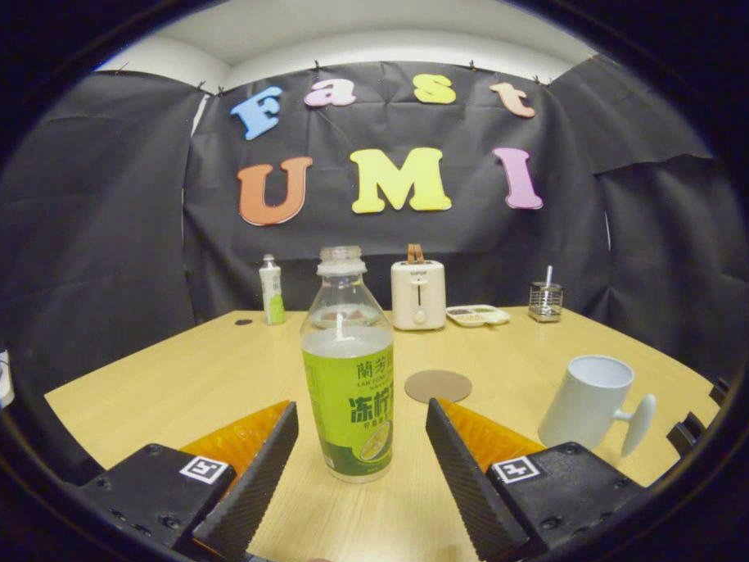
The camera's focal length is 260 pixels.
> closest to cam between the white toaster and the bottle seen at 345,330?
A) the bottle
B) the white toaster
A
> What's the actual width across the bottle seen at 345,330?
A) 5.2 cm
B) 11.1 cm
C) 23.4 cm
D) 2.5 cm
A
